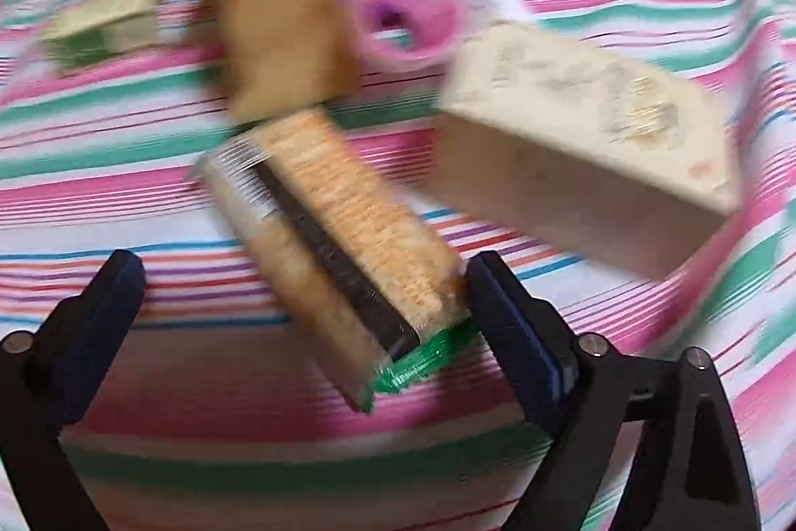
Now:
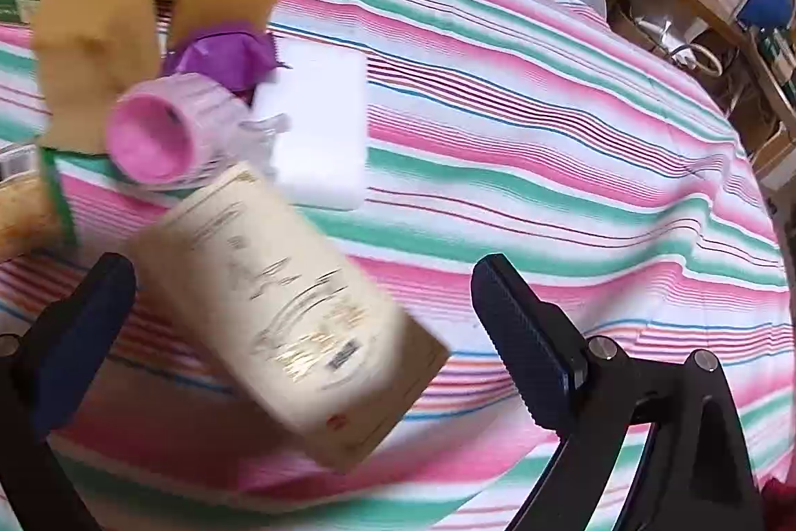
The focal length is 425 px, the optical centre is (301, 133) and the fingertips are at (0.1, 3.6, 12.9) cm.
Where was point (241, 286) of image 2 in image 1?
[564, 95]
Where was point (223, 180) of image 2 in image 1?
[481, 30]
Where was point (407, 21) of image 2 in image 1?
out of view
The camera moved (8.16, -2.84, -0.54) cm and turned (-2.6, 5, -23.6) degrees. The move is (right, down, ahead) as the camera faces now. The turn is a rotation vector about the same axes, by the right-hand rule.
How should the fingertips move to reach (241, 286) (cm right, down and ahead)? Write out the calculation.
In image 1: (564, 95)
Lens distortion: too large to triangulate
Estimated depth ≈ 11.5 cm
Right of the camera ≈ -1.7 cm
Down from the camera ≈ 4.4 cm
From the fingertips = (right, down, depth) − fingertips = (-1.7, 4.4, 11.5) − (0.1, 3.6, 12.9) = (-1.8, 0.8, -1.4) cm
Would closing now pinch that exact spot? yes
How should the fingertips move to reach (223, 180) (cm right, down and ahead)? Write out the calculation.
In image 1: (481, 30)
Lens distortion: significant, but it mostly cancels in the depth
Corrected for the turn = (481, 30) rotated by (2.6, -5, 23.6) degrees = (470, 85)
Disparity in x = 470 − 223 = 247 px
Pixels from centre = 470 − 301 = 169 px
Depth = (focal length × move right − pixels from centre × move ahead) ÷ disparity = (425 × 8.16 − 169 × (-0.54)) ÷ 247 = (3468 − (-91.26)) ÷ 247 = 3559.26 ÷ 247 = 14.4 cm
Right of the camera = (x − centre x) × depth ÷ focal length = (223 − 301) × 14.4 ÷ 425 = -2.6 cm
Down from the camera = (y − centre y) × depth ÷ focal length = (180 − 133) × 14.4 ÷ 425 = 1.6 cm
From the fingertips = (right, down, depth) − fingertips = (-2.6, 1.6, 14.4) − (0.1, 3.6, 12.9) = (-2.7, -2.0, 1.5) cm
Would closing now pinch that exact spot? no
